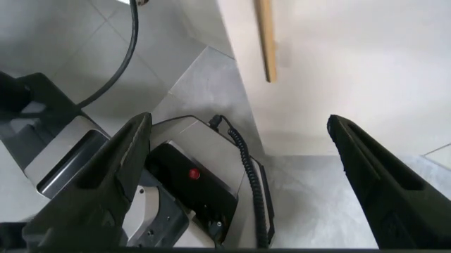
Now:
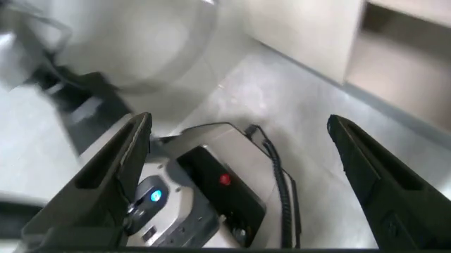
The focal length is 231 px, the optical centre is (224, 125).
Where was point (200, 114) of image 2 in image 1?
[161, 110]
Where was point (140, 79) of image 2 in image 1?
[88, 79]
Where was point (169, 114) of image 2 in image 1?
[128, 113]
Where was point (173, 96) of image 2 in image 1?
[130, 94]
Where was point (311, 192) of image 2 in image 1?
[278, 173]
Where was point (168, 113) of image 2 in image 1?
[126, 113]
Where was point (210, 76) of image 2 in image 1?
[167, 70]
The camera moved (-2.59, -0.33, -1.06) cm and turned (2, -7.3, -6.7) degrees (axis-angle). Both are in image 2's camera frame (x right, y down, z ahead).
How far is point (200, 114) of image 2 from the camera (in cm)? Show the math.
In image 1: (161, 110)
Lens distortion: small
With the camera's turn undone = (161, 110) rotated by (-2, 7.3, 6.7) degrees = (193, 113)
Disparity in x = 193 − 200 = -7 px, too small to triangulate
Depth ≈ 97.1 cm
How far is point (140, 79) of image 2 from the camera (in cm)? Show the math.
In image 1: (88, 79)
Lens distortion: small
With the camera's turn undone = (88, 79) rotated by (-2, 7.3, 6.7) degrees = (131, 77)
Disparity in x = 131 − 140 = -9 px, too small to triangulate
Depth ≈ 76.5 cm
